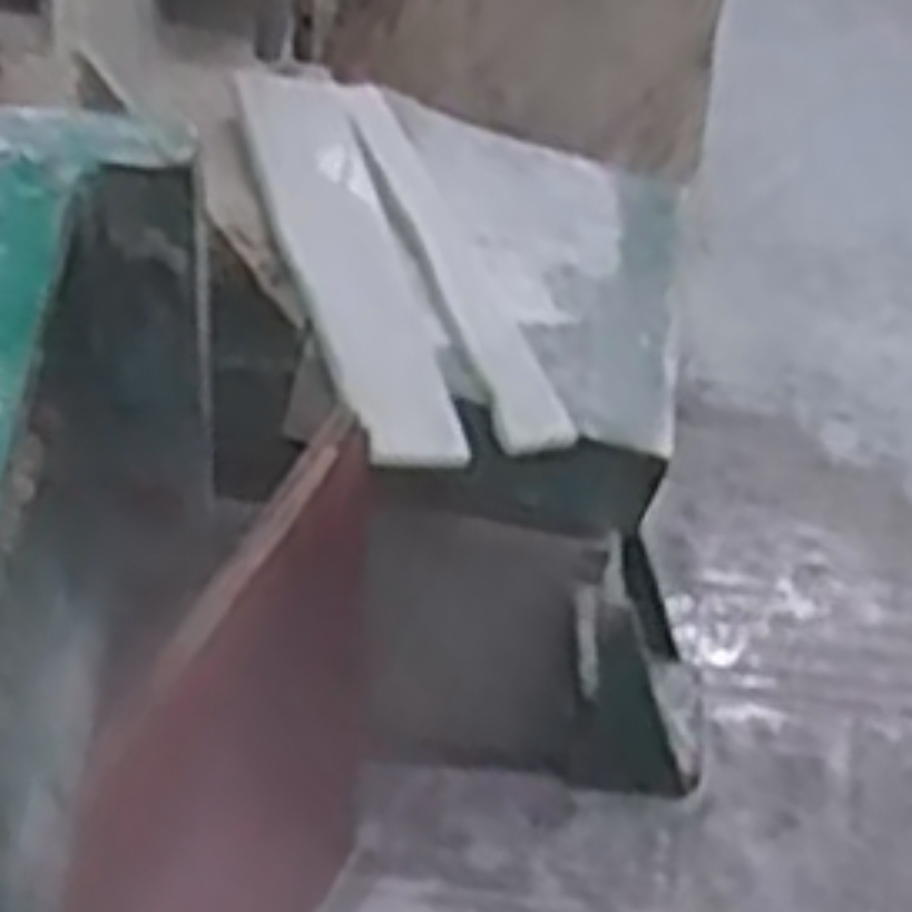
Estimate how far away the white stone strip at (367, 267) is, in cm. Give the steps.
Endpoints: (259, 68), (429, 468)
True span ≈ 25.6 cm
Span in pixels = √((429 − 259)² + (468 − 68)²) = 435 px
Focal length ≈ 2000 px
Depth = focal length × true span / span in pixels = 2000 × 25.6 / 435 = 117.7 cm
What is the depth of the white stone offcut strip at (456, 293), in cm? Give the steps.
Endpoints: (360, 84), (545, 451)
True span ≈ 24.9 cm
Span in pixels = √((545 − 360)² + (451 − 84)²) = 411 px
Depth = focal length × true span / span in pixels = 2000 × 24.9 / 411 = 121.2 cm
